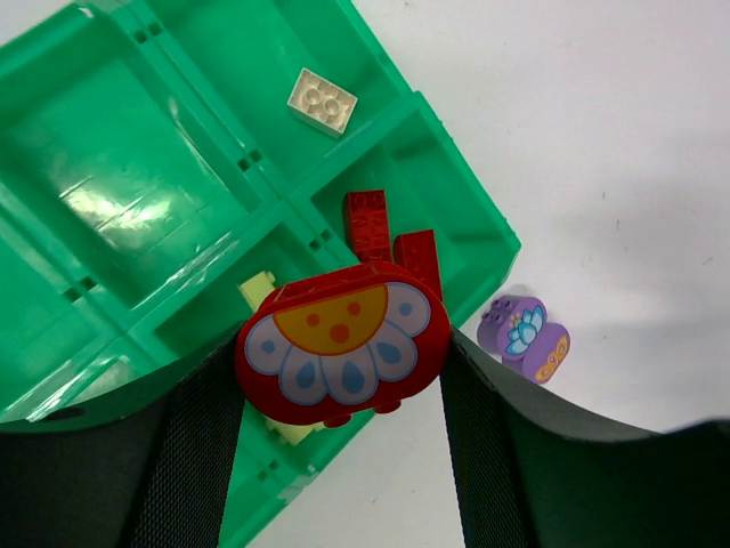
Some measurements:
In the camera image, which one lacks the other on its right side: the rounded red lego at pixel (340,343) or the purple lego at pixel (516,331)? The purple lego
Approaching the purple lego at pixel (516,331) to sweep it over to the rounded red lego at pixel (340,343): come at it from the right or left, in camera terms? Right
